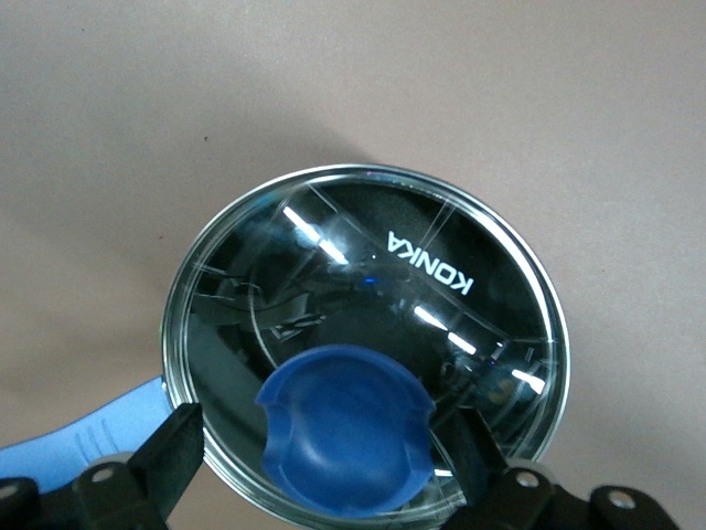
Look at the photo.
### fingertips to the lid @ (378, 258), forward component along the gripper's pointing direction only? Report lengths in cm. A rough figure will do. Digits only.
5

### State whether the lid @ (378, 258) appears left or right of the gripper.
right

### Do the fingers need to come up or go down in the wrist cam's view to aim at the lid @ (378, 258)?
up

